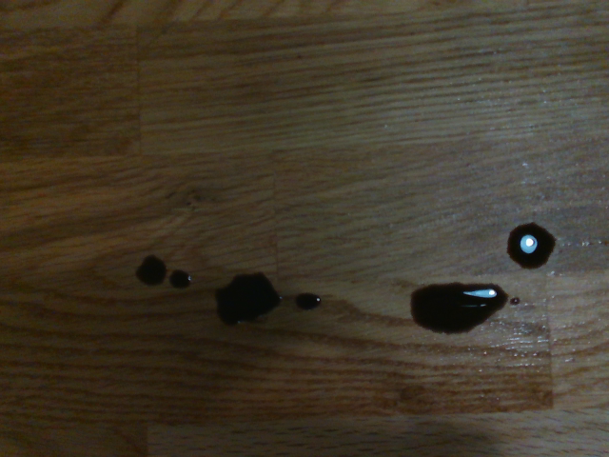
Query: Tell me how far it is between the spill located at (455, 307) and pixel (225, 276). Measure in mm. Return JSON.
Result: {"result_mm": 82}
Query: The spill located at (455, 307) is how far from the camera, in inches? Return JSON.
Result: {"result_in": 8.1}
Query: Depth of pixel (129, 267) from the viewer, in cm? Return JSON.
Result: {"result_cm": 20.6}
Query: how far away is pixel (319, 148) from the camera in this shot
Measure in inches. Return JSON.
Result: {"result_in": 8.2}
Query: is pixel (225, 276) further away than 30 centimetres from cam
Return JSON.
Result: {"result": false}
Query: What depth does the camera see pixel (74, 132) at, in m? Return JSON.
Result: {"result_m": 0.208}
